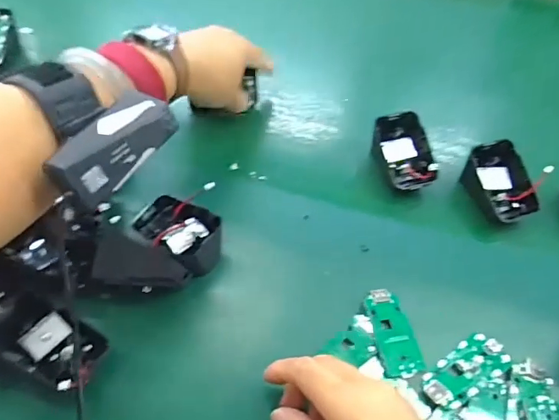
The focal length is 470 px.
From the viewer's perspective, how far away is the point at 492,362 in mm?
324

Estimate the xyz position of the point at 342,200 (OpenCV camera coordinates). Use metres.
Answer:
(0.058, -0.009, 0.437)

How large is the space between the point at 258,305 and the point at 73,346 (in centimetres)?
16.7

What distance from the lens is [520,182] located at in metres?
0.405

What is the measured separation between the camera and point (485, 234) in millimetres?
419

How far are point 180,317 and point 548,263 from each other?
30.8cm

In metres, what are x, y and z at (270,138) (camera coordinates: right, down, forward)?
(-0.009, -0.070, 0.462)

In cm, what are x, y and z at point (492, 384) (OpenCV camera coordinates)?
(14.4, 11.9, 31.7)

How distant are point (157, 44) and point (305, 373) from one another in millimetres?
226

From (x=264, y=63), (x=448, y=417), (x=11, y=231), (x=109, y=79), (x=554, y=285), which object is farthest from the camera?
(x=264, y=63)

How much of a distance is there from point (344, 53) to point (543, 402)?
2.175ft

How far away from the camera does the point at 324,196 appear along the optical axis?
0.436 meters

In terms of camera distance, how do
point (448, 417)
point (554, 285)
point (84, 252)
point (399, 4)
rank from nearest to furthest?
point (448, 417)
point (84, 252)
point (554, 285)
point (399, 4)

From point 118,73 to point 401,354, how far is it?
262 mm

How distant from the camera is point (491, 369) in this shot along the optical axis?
1.054ft

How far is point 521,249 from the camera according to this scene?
409 millimetres

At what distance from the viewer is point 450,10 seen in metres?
0.740

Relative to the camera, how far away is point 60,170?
0.222 metres

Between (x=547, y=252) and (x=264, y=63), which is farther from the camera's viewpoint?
(x=264, y=63)

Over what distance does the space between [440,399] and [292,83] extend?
681 millimetres

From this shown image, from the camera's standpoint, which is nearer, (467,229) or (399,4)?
(467,229)

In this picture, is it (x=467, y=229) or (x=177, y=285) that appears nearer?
(x=177, y=285)

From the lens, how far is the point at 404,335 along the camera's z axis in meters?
0.334
